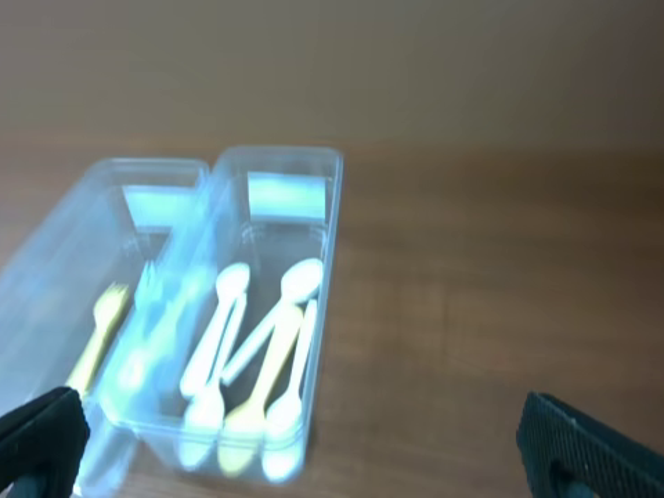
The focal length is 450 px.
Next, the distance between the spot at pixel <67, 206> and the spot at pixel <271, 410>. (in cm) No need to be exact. 28 centimetres or so.
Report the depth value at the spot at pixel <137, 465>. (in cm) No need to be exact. The depth is 34 centimetres.
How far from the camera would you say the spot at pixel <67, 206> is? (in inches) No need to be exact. It's roughly 17 inches from the lens.
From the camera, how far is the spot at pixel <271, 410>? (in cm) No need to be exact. Looks like 36 centimetres.
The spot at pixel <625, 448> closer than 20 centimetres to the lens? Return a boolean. true
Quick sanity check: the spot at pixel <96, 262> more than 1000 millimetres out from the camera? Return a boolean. false
